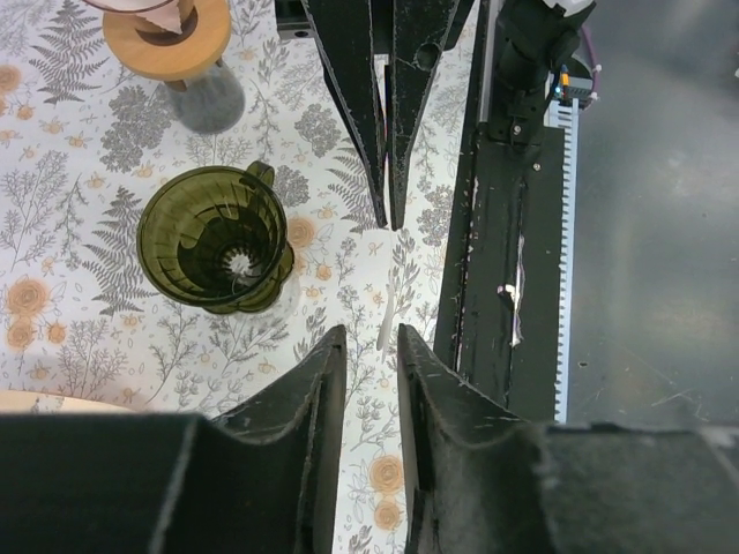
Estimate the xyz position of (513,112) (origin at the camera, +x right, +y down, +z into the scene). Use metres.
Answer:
(0.174, -0.211, 0.573)

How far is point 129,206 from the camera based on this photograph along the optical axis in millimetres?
540

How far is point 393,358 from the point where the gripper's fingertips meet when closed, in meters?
0.372

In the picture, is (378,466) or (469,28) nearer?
(378,466)

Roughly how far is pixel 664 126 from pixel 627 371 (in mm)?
332

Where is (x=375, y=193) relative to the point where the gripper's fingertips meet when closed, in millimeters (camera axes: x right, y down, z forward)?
(2, -55, 41)

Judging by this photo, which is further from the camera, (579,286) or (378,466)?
(579,286)

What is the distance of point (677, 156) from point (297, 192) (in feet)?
1.621

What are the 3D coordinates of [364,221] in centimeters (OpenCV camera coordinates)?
(-1.5, -6.9, 54.9)

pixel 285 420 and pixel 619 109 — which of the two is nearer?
pixel 285 420

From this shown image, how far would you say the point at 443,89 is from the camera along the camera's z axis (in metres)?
0.594

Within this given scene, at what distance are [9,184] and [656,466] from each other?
0.697 m

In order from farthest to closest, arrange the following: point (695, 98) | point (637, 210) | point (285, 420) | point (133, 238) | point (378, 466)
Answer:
point (695, 98)
point (637, 210)
point (133, 238)
point (378, 466)
point (285, 420)

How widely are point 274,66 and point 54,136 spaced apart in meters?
0.286

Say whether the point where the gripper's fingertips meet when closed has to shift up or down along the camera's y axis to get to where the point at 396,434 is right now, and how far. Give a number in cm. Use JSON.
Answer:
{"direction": "down", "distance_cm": 15.2}

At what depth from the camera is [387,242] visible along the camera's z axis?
0.544 meters

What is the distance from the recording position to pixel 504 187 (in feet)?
1.849

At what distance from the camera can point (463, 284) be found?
538 mm

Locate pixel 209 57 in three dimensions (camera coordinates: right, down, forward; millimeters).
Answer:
(-160, -212, 430)

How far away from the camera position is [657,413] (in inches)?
20.05

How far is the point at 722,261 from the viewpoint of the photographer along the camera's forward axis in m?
0.555

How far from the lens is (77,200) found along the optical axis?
0.538 meters

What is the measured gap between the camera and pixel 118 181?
21.48 inches

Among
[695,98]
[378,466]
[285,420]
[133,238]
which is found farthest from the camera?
[695,98]

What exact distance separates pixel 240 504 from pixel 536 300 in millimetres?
532

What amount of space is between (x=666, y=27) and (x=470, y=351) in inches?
21.45

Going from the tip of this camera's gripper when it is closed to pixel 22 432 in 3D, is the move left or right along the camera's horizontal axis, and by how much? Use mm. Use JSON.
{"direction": "left", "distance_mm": 24}
